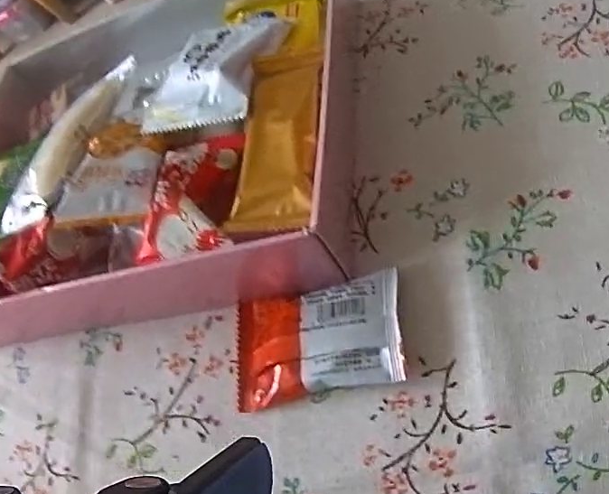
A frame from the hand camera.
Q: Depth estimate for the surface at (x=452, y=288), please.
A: 26.4 cm.
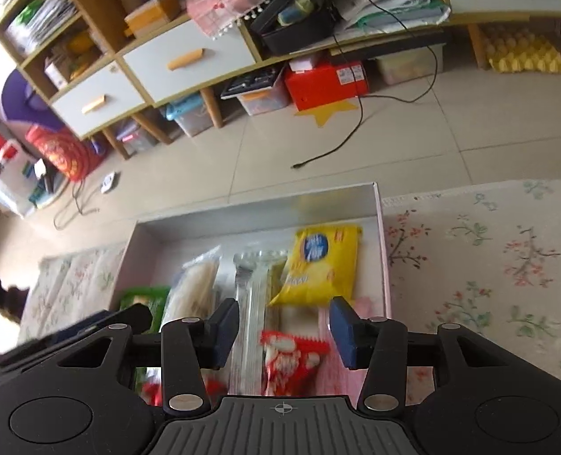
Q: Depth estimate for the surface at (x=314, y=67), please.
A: 85.1 cm.
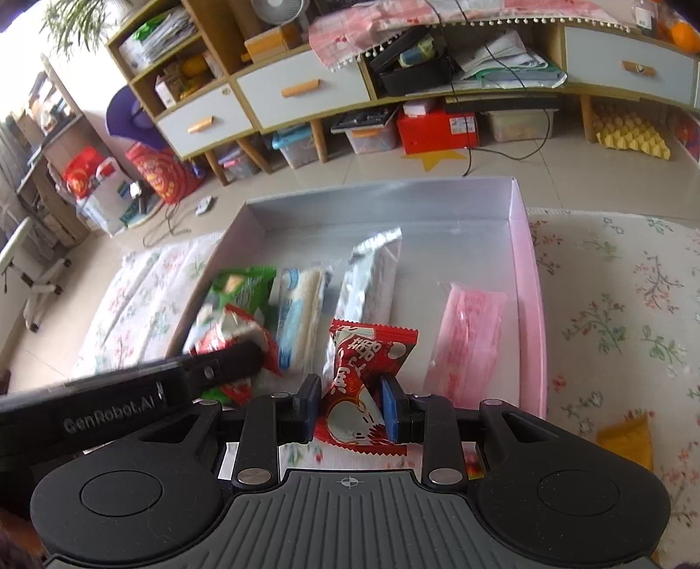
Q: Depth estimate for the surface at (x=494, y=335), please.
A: 17.3 cm.
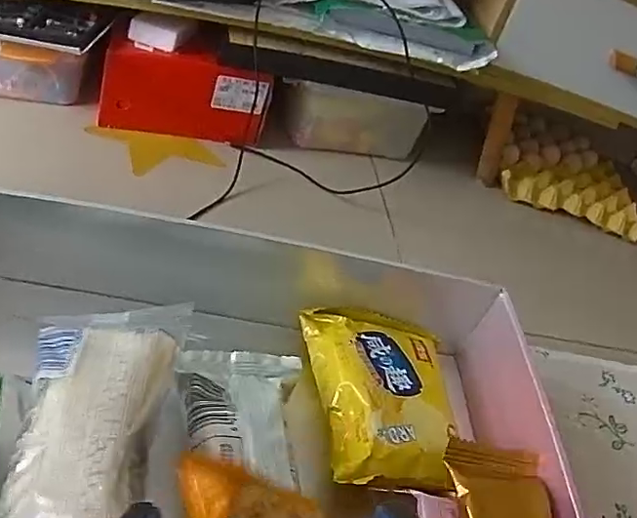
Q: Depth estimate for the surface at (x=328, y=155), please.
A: 105.1 cm.
